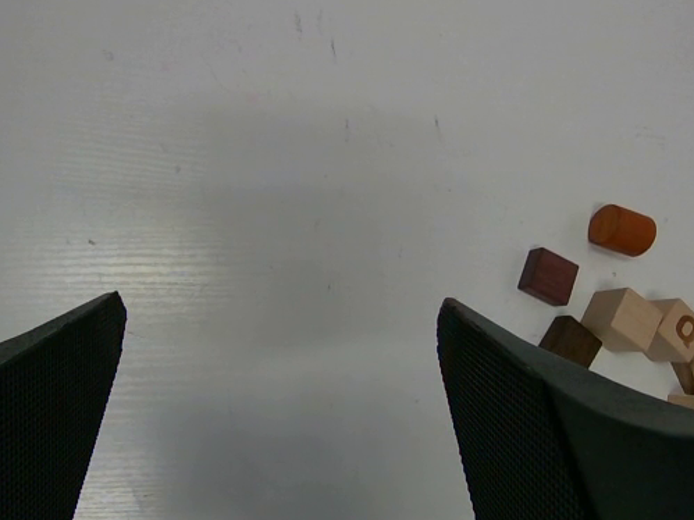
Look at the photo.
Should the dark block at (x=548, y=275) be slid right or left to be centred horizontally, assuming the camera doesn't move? left
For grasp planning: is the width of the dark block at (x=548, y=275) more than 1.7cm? Yes.
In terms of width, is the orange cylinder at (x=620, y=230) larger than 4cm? No.
